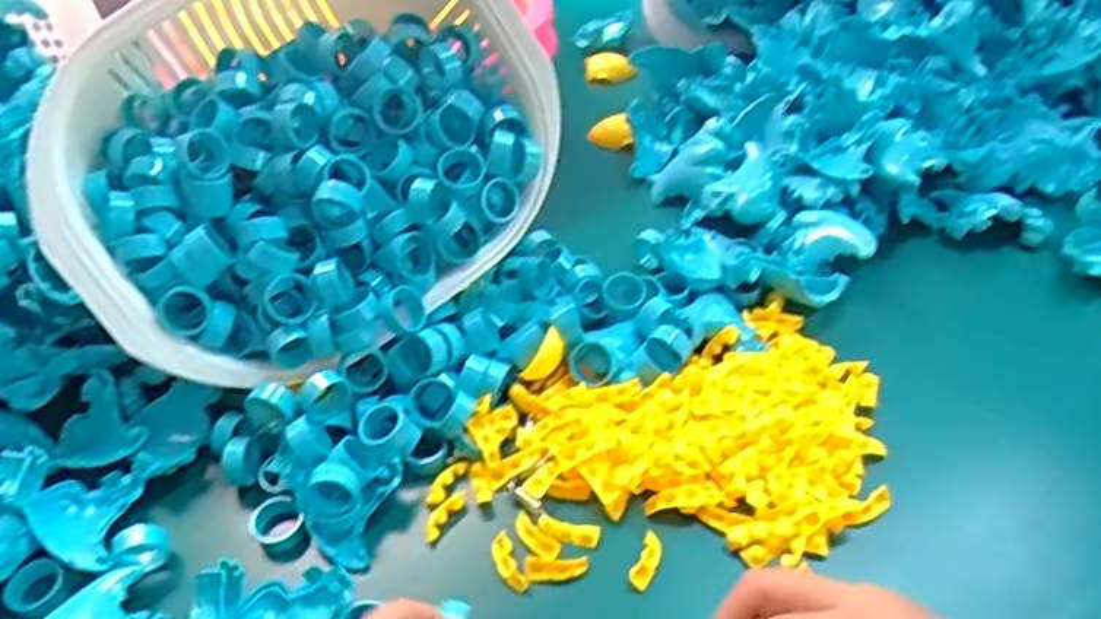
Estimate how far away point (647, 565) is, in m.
0.396
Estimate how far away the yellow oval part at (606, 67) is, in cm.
72.2
